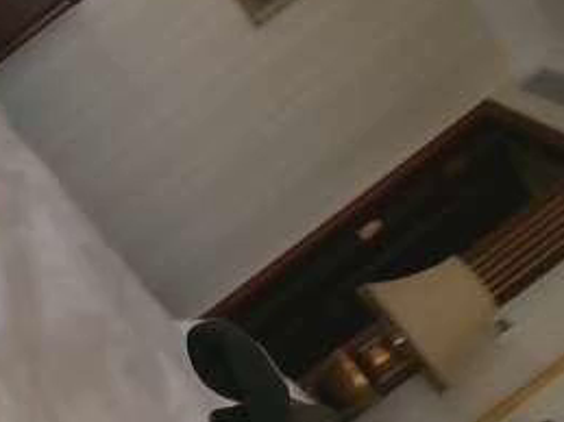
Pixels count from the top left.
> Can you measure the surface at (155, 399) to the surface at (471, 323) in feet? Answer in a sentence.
The estimated distance from the surface at (471, 323) to the surface at (155, 399) is 6.1 ft.
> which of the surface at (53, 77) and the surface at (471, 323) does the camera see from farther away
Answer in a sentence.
As for the surface at (53, 77) and the surface at (471, 323), the farther away is the surface at (53, 77).
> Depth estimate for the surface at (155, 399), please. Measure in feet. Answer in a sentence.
By my estimate, the surface at (155, 399) is 3.4 ft from the camera.
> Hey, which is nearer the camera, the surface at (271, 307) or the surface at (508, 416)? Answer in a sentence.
Of the surface at (271, 307) and the surface at (508, 416), the lower depth value goes to the surface at (508, 416).
